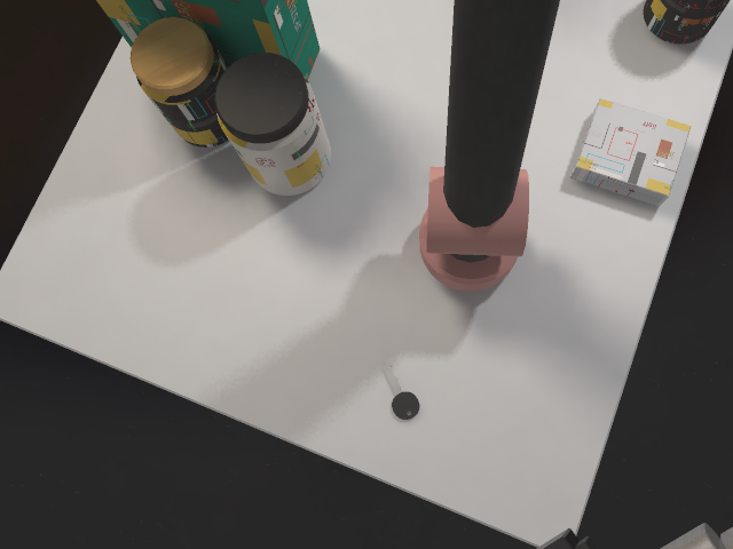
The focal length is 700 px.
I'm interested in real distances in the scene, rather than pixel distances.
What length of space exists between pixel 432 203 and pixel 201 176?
26.9cm

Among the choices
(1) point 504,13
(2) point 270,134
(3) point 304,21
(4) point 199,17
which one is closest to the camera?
(1) point 504,13

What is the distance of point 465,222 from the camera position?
0.523 meters

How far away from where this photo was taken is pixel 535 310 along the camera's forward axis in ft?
2.053

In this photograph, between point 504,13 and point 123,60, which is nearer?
point 504,13

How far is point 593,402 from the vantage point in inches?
23.72

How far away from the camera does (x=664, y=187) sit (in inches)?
24.17

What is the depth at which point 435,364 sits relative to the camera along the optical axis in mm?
622

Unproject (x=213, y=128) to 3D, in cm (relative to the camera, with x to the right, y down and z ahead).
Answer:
(-14.4, -13.7, 65.3)

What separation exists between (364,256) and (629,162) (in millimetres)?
252

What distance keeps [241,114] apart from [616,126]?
33.6cm

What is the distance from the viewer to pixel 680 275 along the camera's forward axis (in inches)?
58.35

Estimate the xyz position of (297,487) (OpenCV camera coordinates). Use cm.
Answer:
(-14.4, 44.3, 144.3)

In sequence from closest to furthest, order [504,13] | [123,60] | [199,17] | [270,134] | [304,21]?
[504,13] < [270,134] < [199,17] < [304,21] < [123,60]

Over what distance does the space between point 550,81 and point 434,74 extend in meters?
0.113

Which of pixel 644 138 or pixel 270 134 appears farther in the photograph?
pixel 644 138

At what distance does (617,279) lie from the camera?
2.054 feet

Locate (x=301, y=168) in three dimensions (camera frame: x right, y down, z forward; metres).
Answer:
(-0.057, -0.094, 0.617)

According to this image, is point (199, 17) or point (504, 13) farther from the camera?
point (199, 17)

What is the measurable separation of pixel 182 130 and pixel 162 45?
89 mm

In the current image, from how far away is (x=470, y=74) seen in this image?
0.380 m

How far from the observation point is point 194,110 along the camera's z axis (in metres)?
0.613

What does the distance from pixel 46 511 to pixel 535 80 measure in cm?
146.7
